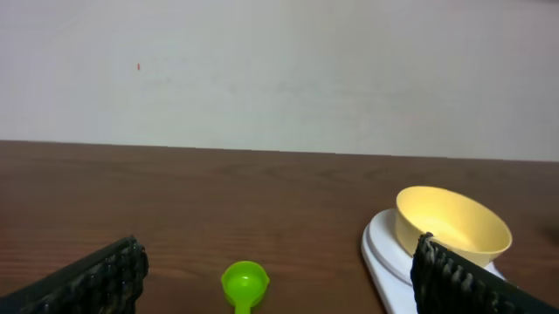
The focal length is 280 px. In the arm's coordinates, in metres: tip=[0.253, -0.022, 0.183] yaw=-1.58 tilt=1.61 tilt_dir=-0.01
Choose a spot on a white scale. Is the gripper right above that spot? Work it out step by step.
White scale: at (387, 257)
Going straight down, the gripper lands: below the picture
Gap right in the picture ≈ 0.134 m
Gap up in the picture ≈ 0.174 m
Picture right, in the arm's axes = (cos(yaw), sin(yaw)) = (cos(-1.58), sin(-1.58)) = (-0.009, -1.000)
Picture up, in the arm's axes = (-sin(yaw), cos(yaw)) = (1.000, -0.009)
Move = gap right × picture right + gap up × picture up = 0.134 × (-0.009, -1.000) + 0.174 × (1.000, -0.009) = (0.173, -0.136) m
New position = tip + move = (0.253, -0.022) + (0.173, -0.136) = (0.426, -0.158) m
Length of the move = √(0.173² + (-0.136)²) = 0.220 m
Lined up (within 0.02 m)? 0.220 ≥ 0.02, so no
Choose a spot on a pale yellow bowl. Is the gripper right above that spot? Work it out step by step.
Pale yellow bowl: at (438, 212)
Going straight down, the gripper lands: below the picture
Gap right in the picture ≈ 0.215 m
Gap up in the picture ≈ 0.233 m
Picture right, in the arm's axes = (cos(yaw), sin(yaw)) = (cos(-1.58), sin(-1.58)) = (-0.009, -1.000)
Picture up, in the arm's axes = (-sin(yaw), cos(yaw)) = (1.000, -0.009)
Move = gap right × picture right + gap up × picture up = 0.215 × (-0.009, -1.000) + 0.233 × (1.000, -0.009) = (0.231, -0.217) m
New position = tip + move = (0.253, -0.022) + (0.231, -0.217) = (0.484, -0.239) m
Length of the move = √(0.231² + (-0.217)²) = 0.317 m
Lined up (within 0.02 m)? 0.317 ≥ 0.02, so no
